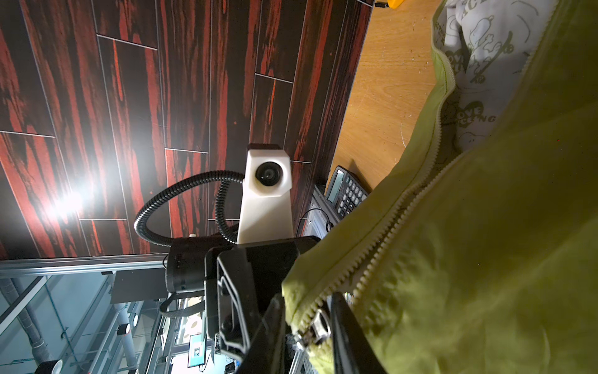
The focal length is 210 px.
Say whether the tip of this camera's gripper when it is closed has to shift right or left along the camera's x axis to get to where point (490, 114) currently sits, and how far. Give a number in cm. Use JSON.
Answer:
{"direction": "right", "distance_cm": 20.2}

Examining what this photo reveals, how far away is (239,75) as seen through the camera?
22.36 inches

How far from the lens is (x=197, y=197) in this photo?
67.7 centimetres

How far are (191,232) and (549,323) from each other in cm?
81.4

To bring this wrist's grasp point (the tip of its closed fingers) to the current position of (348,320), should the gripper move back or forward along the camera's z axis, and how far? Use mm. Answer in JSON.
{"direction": "back", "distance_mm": 20}

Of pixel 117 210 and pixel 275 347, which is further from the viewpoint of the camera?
pixel 117 210

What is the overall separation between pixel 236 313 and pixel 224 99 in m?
0.568

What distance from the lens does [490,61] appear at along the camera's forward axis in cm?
21.8

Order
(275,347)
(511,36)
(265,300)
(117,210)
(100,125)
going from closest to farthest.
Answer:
(275,347)
(265,300)
(511,36)
(100,125)
(117,210)

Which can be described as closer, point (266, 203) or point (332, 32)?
point (266, 203)

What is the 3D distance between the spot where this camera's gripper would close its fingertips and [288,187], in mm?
94

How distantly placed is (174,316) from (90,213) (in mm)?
623

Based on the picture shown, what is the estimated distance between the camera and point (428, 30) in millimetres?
373

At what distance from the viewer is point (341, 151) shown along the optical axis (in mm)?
631

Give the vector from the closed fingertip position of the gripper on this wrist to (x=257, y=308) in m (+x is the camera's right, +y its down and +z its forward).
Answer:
(-0.027, 0.017, 0.027)

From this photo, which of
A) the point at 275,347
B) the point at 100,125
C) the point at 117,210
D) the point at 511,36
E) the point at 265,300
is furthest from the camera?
the point at 117,210

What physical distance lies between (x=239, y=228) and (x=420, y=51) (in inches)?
17.08

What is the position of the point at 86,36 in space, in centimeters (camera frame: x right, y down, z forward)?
(-47.1, -29.8, 45.0)

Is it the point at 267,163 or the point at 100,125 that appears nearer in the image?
the point at 267,163

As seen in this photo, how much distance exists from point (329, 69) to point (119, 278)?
0.994 meters

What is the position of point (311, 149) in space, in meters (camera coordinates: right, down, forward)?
(0.025, -0.116, 0.730)

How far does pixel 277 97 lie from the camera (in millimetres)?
620

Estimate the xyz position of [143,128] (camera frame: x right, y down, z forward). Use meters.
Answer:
(-0.428, -0.140, 0.553)

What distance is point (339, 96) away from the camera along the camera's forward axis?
2.218ft

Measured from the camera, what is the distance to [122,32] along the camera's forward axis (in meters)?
0.463

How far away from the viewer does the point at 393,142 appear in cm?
44.0

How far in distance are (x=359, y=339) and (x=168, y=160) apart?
2.259 ft
